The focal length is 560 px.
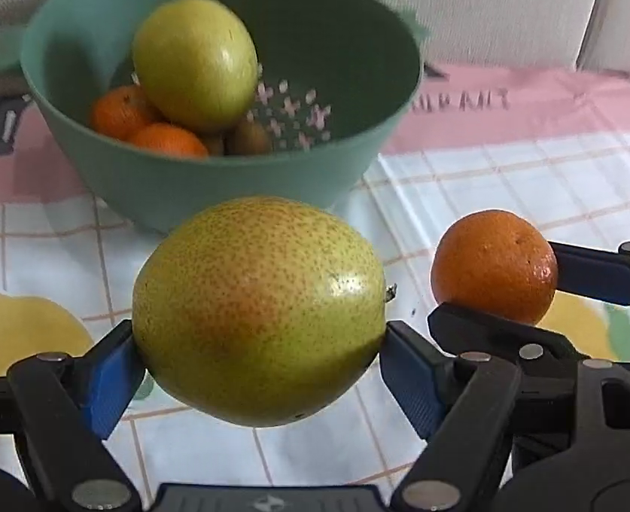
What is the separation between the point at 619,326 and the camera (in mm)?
297

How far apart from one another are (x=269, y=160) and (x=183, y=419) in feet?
0.37

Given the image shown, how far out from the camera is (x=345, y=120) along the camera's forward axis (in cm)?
33.0

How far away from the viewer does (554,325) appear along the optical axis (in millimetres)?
287

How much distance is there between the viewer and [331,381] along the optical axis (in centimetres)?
12.9

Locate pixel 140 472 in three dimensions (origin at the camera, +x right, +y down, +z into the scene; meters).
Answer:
(-0.067, 0.088, 0.205)

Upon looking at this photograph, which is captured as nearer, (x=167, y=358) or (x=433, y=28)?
(x=167, y=358)

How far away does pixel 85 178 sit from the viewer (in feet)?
0.76

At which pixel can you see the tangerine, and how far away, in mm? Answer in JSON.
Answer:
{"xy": [495, 264], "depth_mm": 186}

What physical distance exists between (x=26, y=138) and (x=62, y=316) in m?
0.12

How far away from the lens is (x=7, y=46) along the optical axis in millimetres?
217

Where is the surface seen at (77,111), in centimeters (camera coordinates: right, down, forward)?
(-13.0, -7.7, 28.2)

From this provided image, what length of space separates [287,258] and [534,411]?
0.204 feet

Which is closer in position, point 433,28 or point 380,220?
point 380,220

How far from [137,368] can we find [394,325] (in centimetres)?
6.5

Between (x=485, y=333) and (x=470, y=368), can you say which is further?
(x=485, y=333)

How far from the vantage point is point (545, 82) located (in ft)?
1.47

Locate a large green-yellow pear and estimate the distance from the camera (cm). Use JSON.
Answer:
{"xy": [258, 309], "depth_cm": 12.1}

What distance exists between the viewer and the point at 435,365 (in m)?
0.11

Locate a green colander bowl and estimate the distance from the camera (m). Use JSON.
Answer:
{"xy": [326, 163], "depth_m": 0.214}
